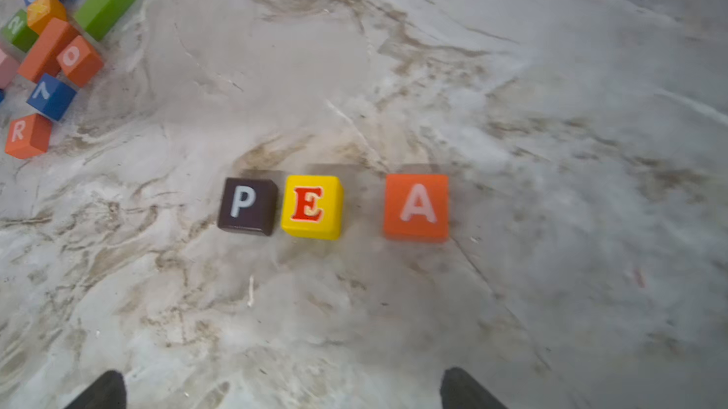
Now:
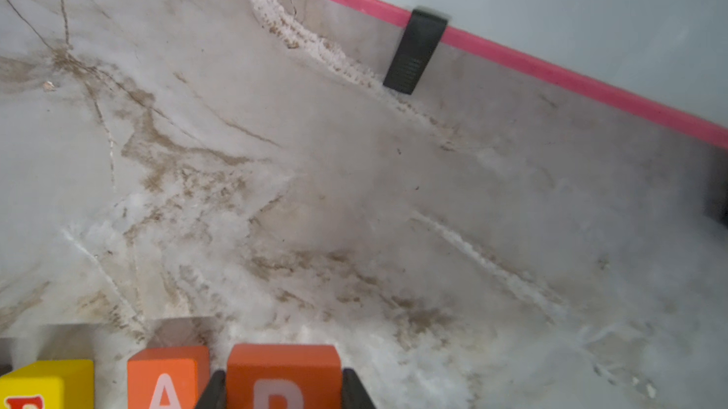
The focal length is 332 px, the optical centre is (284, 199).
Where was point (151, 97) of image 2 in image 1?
[404, 14]
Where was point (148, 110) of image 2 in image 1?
[401, 23]
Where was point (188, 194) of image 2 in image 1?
[432, 77]
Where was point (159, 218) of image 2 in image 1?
[405, 93]
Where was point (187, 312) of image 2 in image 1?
[425, 160]
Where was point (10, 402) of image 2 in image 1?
[297, 190]
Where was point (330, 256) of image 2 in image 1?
[566, 122]
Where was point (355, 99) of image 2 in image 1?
[591, 6]
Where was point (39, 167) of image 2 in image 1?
[313, 61]
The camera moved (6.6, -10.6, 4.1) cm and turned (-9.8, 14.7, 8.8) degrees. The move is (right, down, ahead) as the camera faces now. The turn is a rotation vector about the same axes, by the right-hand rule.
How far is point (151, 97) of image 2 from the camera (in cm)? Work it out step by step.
Match in image 1: (404, 14)
Lens distortion: small, but non-square pixels can throw off triangulation
Depth ≈ 15.7 cm
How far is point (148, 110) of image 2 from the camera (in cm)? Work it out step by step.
Match in image 1: (401, 23)
Lens distortion: small, but non-square pixels can throw off triangulation
Depth ≈ 15.7 cm
